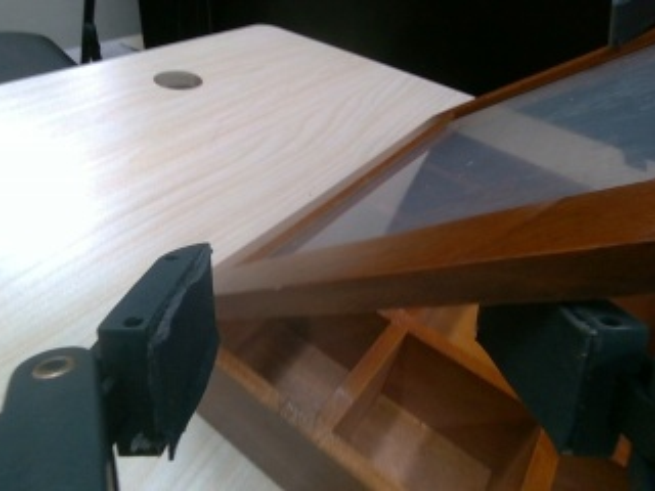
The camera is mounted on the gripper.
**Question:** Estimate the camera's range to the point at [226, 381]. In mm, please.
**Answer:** 160mm, roughly.

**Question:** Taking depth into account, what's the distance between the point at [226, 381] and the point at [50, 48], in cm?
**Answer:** Somewhere around 119.3cm.

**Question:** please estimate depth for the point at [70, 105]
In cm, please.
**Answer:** Estimated at 38.0cm.

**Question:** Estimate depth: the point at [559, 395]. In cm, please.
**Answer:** The camera is 7.3cm from the point at [559, 395].

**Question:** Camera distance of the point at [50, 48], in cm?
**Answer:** The depth is 102.5cm.

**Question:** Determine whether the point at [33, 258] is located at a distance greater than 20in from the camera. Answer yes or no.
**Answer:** no

